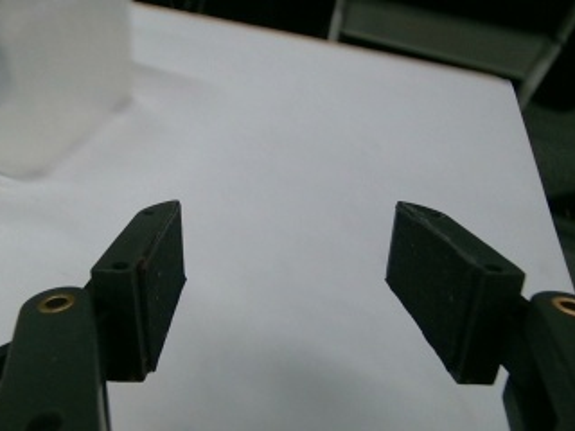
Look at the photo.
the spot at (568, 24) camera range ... 52 inches
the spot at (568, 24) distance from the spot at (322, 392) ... 63 inches
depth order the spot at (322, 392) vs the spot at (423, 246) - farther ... the spot at (322, 392)
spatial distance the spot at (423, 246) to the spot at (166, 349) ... 5 inches
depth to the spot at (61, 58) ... 8 inches
